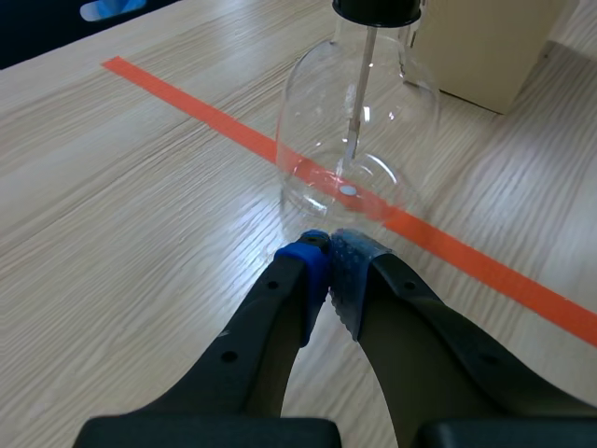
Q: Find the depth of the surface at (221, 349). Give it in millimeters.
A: 76 millimeters
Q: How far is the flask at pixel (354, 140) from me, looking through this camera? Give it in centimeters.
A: 18 centimeters
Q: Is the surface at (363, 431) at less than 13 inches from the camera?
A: yes
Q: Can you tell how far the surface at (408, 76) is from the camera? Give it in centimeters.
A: 18 centimeters
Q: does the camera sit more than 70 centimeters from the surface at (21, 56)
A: no
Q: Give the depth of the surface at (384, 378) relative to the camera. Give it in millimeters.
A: 106 millimeters
